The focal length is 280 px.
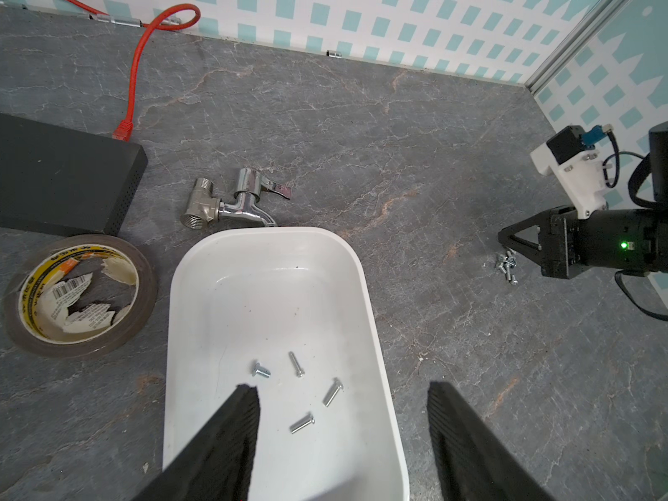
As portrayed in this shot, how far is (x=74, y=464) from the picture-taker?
21.4 centimetres

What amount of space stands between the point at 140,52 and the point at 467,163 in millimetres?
494

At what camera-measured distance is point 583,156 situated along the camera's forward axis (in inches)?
11.34

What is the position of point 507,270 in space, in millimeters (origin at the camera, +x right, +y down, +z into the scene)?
(258, 28, 411)

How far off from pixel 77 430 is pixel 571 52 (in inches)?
41.45

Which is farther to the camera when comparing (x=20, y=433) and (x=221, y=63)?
(x=221, y=63)

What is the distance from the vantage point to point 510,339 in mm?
366

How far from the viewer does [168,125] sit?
1.140 feet

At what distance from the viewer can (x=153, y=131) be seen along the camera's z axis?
0.34m

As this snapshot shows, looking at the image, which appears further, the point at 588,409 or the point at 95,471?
the point at 588,409

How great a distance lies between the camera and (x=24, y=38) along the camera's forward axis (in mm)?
338

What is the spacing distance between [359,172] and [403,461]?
0.32m

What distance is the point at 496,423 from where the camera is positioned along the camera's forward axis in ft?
1.04

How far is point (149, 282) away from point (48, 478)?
0.461 feet

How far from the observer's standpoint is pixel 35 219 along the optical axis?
9.70 inches

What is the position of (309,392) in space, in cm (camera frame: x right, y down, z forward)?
(-2.3, 12.8, 27.3)

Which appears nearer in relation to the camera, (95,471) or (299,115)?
(95,471)

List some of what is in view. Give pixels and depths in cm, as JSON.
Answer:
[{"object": "storage box", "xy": [204, 295], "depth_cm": 27.3}]
